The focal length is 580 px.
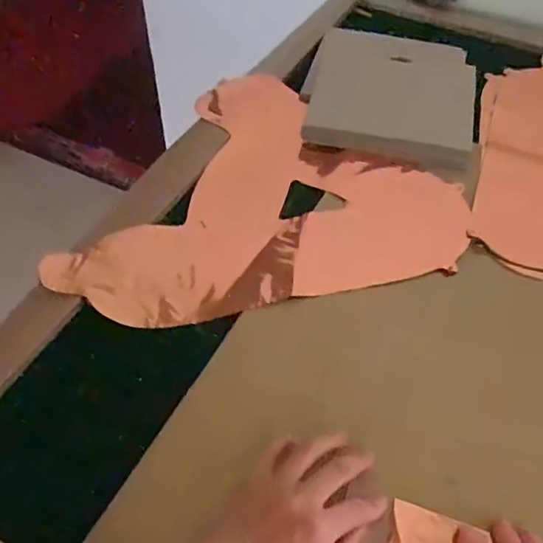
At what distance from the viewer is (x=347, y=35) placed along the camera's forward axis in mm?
800

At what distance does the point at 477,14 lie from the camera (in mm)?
874

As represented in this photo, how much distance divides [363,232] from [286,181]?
0.11 meters

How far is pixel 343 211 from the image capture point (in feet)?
2.01

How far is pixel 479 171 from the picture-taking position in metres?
0.65

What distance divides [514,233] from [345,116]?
0.778 feet

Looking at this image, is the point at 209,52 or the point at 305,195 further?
the point at 209,52

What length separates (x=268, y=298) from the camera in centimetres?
54.2

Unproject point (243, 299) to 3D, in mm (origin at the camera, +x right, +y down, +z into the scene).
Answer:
(-26, 26, 543)

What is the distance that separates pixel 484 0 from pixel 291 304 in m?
0.66

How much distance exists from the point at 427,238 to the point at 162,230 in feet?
0.89

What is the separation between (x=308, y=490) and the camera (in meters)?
0.40

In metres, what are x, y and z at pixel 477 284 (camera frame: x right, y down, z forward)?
(0.202, 0.013, 0.568)

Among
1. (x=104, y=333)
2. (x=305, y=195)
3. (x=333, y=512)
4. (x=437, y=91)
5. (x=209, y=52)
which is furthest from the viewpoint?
(x=209, y=52)

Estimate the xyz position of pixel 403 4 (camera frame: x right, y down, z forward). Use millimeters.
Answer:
(202, -407, 883)

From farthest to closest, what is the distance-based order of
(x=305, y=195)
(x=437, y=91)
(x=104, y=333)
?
(x=437, y=91)
(x=305, y=195)
(x=104, y=333)

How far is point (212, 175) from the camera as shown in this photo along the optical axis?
25.70 inches

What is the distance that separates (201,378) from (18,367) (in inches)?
6.39

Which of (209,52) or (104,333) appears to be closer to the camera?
(104,333)

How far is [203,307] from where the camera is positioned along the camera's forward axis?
0.54m

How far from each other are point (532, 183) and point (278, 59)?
372 mm

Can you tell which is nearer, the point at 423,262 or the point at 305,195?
the point at 423,262

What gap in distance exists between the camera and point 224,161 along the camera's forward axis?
67.3 centimetres
